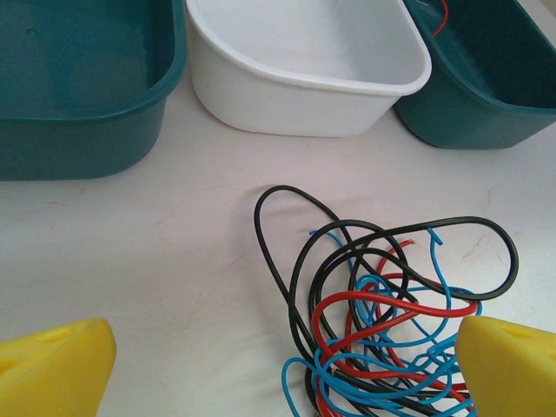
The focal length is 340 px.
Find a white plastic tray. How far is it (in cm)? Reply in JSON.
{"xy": [321, 78], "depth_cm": 18.3}
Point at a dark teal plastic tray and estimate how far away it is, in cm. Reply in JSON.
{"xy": [91, 69], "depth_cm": 21.2}
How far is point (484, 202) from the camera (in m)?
0.280
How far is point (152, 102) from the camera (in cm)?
14.0
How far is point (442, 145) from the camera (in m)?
0.284
